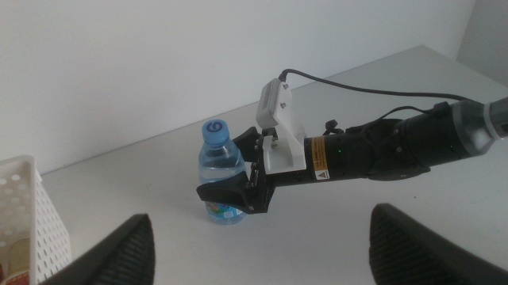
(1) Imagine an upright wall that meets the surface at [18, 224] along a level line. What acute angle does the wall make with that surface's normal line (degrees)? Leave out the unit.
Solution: 90
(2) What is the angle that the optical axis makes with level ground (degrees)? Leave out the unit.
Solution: 41
